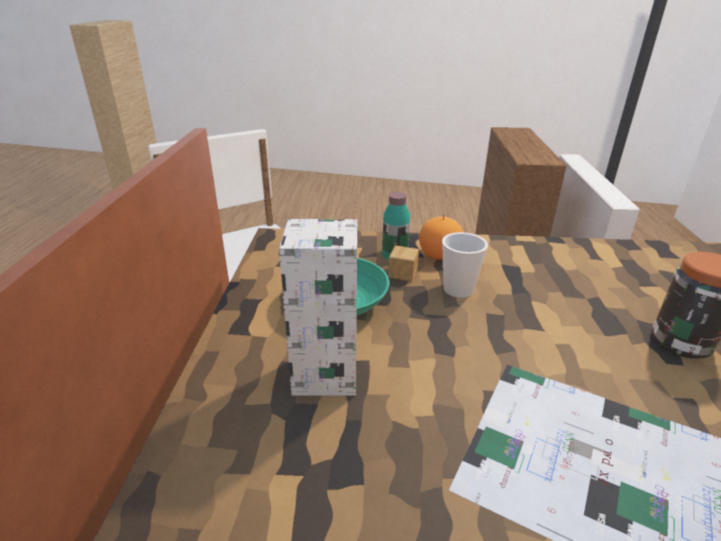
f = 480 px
camera range to the spot at (680, 475)	489 millimeters
more distant: the block @ (403, 263) or the spot at (352, 269)	the block @ (403, 263)
front-most of the box @ (320, 305), the cup @ (461, 262)	the box
nearest to cam (the bottle @ (396, 224)|the spot at (661, 518))	the spot at (661, 518)
